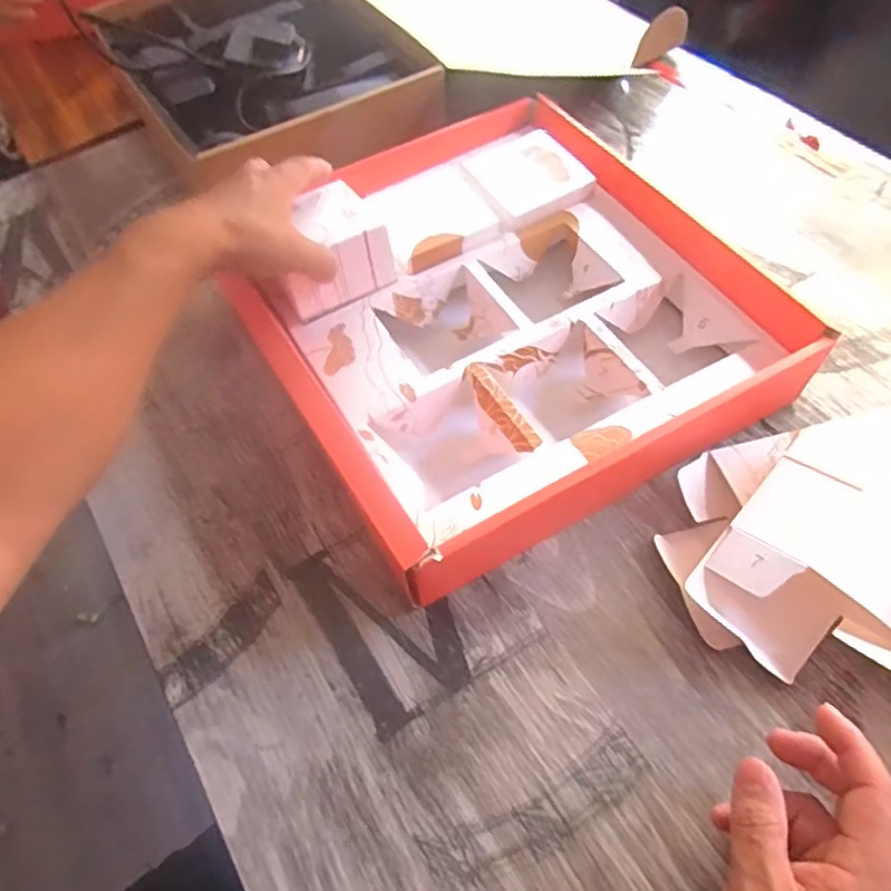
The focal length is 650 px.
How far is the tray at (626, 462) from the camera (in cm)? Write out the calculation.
Edge pixels: (391, 570), (817, 315)
Actual size ≈ 39.3 cm
Apparent size = √((817 − 391)² + (570 − 315)²) = 496 px
Depth = focal length × actual size / apparent size = 650 × 39.3 / 496 = 51.5 cm
